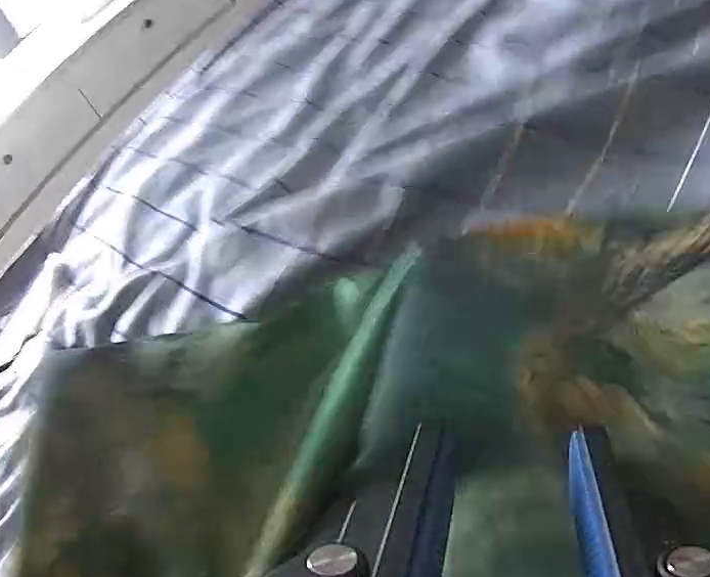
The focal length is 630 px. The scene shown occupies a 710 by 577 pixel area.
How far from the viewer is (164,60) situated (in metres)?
1.92

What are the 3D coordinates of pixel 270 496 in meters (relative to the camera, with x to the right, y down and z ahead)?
(-0.022, 0.050, 0.149)

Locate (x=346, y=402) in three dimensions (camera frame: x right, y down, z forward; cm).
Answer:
(-0.3, 2.8, 15.4)

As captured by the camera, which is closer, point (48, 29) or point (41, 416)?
point (41, 416)

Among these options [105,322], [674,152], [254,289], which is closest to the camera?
[674,152]

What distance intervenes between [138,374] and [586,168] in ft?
0.79

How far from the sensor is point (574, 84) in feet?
1.23

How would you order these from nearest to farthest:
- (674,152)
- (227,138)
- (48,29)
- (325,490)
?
1. (325,490)
2. (674,152)
3. (227,138)
4. (48,29)

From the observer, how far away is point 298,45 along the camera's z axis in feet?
2.25

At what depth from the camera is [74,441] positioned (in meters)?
0.17

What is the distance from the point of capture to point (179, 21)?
1.91m

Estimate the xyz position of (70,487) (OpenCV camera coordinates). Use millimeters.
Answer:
(-83, 55, 161)

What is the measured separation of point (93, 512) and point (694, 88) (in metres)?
0.35

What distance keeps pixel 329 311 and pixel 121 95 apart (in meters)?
1.97

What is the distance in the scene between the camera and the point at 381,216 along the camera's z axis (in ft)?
1.16

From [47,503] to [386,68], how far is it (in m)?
0.46

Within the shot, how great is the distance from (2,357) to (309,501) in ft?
1.89

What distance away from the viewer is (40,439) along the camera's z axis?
170 mm

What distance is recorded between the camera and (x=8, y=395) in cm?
52.6

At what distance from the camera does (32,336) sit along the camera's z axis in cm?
57.6

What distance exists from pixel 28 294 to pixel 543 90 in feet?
1.89

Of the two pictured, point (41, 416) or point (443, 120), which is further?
point (443, 120)

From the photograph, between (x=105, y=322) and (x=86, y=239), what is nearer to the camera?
(x=105, y=322)
